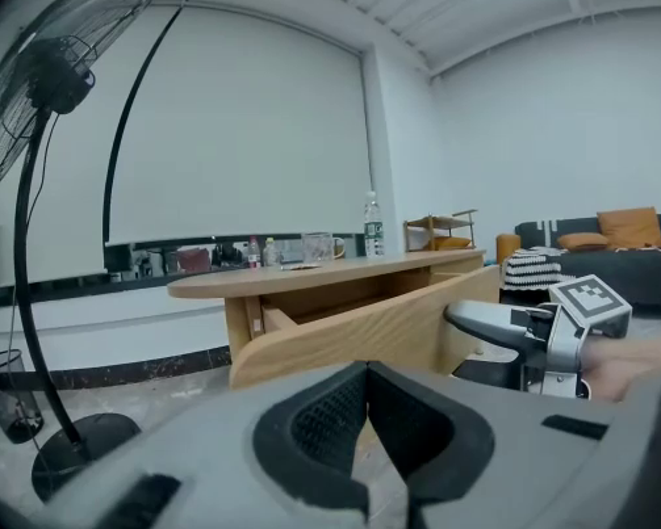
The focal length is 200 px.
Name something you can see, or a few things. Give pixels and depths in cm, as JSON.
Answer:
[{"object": "drawer", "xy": [365, 331], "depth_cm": 12.0}]

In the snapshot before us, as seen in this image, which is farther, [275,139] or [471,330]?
[275,139]

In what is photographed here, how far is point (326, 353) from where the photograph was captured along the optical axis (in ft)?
0.346

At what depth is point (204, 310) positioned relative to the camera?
34.21 inches

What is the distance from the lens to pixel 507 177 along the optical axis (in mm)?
1446

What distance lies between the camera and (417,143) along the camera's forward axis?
1.625m

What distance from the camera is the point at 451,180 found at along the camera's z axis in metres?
1.949

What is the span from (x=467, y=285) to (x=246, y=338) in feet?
0.999

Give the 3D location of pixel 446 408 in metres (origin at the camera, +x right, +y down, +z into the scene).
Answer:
(0.039, 0.053, 0.054)

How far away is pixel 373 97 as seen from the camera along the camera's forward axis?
58.90 inches

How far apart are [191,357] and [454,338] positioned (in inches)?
44.38

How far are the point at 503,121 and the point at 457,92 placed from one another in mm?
758

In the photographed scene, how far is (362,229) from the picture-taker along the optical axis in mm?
1556

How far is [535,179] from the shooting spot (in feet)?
3.988

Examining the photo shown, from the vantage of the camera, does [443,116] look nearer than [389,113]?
No

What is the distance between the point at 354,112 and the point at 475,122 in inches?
57.41

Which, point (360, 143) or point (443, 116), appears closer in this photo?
point (360, 143)

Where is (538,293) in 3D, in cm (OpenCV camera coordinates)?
(140.8, 20.4, 90.8)
